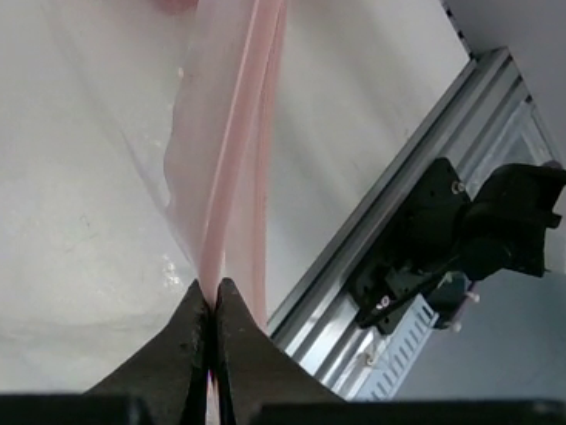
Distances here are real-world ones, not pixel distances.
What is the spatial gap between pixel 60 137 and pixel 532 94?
62.5 centimetres

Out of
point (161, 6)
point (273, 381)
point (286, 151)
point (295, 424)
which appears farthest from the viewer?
point (286, 151)

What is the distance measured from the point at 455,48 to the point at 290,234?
1.114 ft

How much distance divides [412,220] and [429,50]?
0.685ft

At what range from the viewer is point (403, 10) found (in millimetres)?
654

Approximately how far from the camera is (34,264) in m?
0.37

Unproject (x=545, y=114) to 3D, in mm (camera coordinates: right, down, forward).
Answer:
(333, -125, 810)

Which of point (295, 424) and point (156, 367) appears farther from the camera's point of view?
point (156, 367)

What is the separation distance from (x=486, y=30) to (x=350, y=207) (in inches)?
13.89

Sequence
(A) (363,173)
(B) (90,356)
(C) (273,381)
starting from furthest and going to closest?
(A) (363,173) → (B) (90,356) → (C) (273,381)

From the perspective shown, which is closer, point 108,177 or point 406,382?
point 108,177

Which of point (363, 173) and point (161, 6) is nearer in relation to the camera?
point (161, 6)

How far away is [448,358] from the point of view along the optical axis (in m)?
0.64

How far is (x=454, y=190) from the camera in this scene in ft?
2.13

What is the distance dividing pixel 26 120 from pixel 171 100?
0.369ft

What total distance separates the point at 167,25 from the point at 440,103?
0.34 meters

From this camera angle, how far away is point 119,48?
429 mm

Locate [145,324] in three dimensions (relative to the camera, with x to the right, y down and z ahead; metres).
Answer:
(-0.098, 0.080, 0.421)

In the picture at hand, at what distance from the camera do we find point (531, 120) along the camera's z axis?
79.5 cm

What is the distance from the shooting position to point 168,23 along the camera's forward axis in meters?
0.46

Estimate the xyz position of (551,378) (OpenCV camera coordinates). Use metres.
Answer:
(0.324, 0.202, 0.765)

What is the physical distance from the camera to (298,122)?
53.7 centimetres

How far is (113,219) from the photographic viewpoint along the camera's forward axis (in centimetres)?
41.2
